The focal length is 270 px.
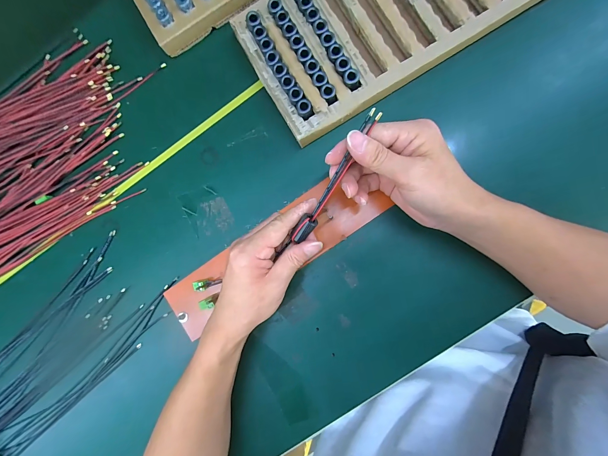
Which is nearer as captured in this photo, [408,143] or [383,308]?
[408,143]

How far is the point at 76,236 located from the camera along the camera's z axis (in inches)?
14.27

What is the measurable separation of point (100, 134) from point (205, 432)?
0.39 m

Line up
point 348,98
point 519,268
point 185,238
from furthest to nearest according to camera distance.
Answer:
point 185,238 > point 348,98 > point 519,268

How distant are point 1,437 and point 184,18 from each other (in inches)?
24.16

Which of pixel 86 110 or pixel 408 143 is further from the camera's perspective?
pixel 86 110

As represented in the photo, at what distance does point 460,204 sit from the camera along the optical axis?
0.749 feet

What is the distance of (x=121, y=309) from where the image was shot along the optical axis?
13.87 inches

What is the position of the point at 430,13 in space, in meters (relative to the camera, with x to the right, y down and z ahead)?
(0.142, -0.241, 0.300)

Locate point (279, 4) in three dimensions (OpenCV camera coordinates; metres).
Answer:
(-0.029, -0.259, 0.311)

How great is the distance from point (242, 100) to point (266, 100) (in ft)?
0.11

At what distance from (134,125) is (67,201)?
13.7cm

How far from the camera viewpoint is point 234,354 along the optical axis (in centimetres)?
27.8

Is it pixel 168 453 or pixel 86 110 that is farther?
pixel 86 110

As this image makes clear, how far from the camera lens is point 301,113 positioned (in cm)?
30.9

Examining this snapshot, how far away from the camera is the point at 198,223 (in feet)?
1.13

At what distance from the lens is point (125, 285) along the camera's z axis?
35.2 centimetres

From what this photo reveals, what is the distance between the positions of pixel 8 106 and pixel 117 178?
18.2 centimetres

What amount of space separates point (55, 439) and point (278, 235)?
0.46 meters

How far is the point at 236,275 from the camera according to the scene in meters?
0.25

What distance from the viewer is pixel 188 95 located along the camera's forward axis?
0.35 meters

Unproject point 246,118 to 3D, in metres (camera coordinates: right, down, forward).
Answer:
(-0.074, -0.140, 0.343)

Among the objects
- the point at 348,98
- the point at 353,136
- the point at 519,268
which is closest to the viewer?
the point at 353,136
